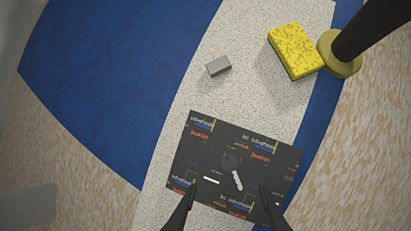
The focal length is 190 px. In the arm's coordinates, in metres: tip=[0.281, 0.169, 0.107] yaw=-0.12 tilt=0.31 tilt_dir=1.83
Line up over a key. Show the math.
Key: pixel (231, 167)
Going straight down, the gripper lands at: (233, 174)
Gap right in the picture ~ -0.003 m
Gap up in the picture ~ 0.009 m
Picture right, in the arm's axes = (cos(yaw), sin(yaw)) = (cos(-0.12), sin(-0.12)) = (0.993, -0.120)
Picture up, in the arm's axes = (-sin(yaw), cos(yaw)) = (0.120, 0.993)
Move = gap right * picture right + gap up * picture up = -0.003 * (0.993, -0.120) + 0.009 * (0.120, 0.993) = (-0.002, 0.009) m
New position = tip + move = (0.281, 0.169) + (-0.002, 0.009) = (0.279, 0.178) m
Distance to move = sqrt((-0.002)**2 + 0.009**2) = 0.009 m
Lined up already (within 0.02 m)? 0.009 < 0.02, so yes
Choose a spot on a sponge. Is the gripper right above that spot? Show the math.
Sponge: pixel (295, 50)
Going straight down, the gripper lands at: (233, 174)
Gap right in the picture ~ 0.092 m
Gap up in the picture ~ 0.182 m
Picture right, in the arm's axes = (cos(yaw), sin(yaw)) = (cos(-0.12), sin(-0.12)) = (0.993, -0.120)
Picture up, in the arm's axes = (-sin(yaw), cos(yaw)) = (0.120, 0.993)
Move = gap right * picture right + gap up * picture up = 0.092 * (0.993, -0.120) + 0.182 * (0.120, 0.993) = (0.113, 0.170) m
New position = tip + move = (0.281, 0.169) + (0.113, 0.170) = (0.394, 0.339) m
Distance to move = sqrt(0.113**2 + 0.170**2) = 0.204 m
Lined up (within 0.02 m)? 0.204 >= 0.02, so no
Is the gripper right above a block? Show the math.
Block: pixel (218, 66)
Going straight down, the gripper lands at: (233, 174)
Gap right in the picture ~ -0.028 m
Gap up in the picture ~ 0.161 m
Picture right, in the arm's axes = (cos(yaw), sin(yaw)) = (cos(-0.12), sin(-0.12)) = (0.993, -0.120)
Picture up, in the arm's axes = (-sin(yaw), cos(yaw)) = (0.120, 0.993)
Move = gap right * picture right + gap up * picture up = -0.028 * (0.993, -0.120) + 0.161 * (0.120, 0.993) = (-0.008, 0.163) m
New position = tip + move = (0.281, 0.169) + (-0.008, 0.163) = (0.273, 0.332) m
Distance to move = sqrt((-0.008)**2 + 0.163**2) = 0.163 m
Lined up (within 0.02 m)? 0.163 >= 0.02, so no
